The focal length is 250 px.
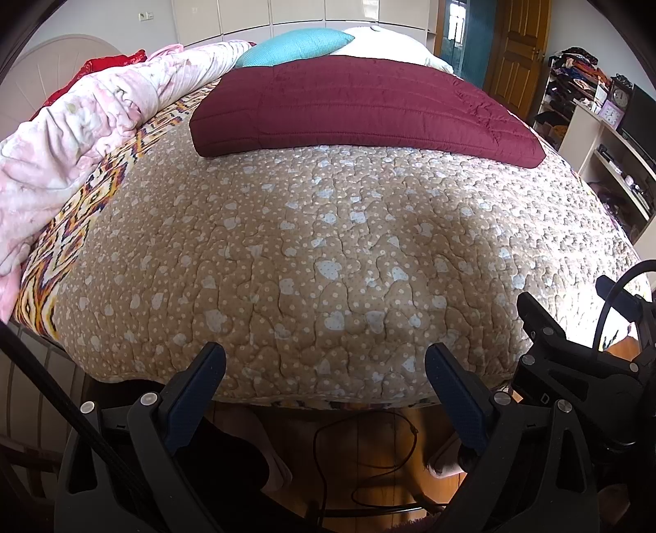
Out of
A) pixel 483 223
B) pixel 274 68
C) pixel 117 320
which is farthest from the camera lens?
pixel 274 68

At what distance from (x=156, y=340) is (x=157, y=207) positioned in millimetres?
171

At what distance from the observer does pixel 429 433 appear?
1.820 ft

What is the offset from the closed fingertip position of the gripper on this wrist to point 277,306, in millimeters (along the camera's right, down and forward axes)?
(-33, -12, 41)

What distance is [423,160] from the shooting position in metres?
0.28

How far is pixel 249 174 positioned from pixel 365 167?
5.35 inches

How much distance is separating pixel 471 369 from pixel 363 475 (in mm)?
577

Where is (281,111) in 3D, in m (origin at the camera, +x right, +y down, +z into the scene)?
(-0.052, -0.187, 0.246)

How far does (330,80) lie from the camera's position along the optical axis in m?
0.27

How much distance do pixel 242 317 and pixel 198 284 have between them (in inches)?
1.91

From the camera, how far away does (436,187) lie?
0.807 feet

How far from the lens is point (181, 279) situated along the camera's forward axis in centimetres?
18.5

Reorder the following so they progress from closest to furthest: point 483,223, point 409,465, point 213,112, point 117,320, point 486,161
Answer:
point 117,320, point 483,223, point 213,112, point 486,161, point 409,465

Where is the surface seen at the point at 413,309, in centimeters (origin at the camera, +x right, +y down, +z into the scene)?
(6.1, 2.5, 16.9)

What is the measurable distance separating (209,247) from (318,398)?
152 mm

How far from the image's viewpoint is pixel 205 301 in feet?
0.57

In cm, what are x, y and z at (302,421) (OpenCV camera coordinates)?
(-6.4, 40.2, 59.9)

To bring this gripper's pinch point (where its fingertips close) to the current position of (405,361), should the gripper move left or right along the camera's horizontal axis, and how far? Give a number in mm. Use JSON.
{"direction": "right", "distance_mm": 55}

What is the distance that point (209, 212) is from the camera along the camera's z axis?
0.777 ft

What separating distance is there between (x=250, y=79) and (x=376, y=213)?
1.081 ft

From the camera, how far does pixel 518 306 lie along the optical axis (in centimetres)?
14.0

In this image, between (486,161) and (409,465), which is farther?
(409,465)

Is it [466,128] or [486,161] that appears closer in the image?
[466,128]

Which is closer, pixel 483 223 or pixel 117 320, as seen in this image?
pixel 117 320

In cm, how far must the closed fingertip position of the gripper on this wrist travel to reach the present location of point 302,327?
3.8

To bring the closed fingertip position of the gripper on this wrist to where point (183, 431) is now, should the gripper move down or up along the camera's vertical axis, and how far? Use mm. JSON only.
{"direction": "down", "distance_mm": 19}

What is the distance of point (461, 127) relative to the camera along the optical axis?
0.24 metres
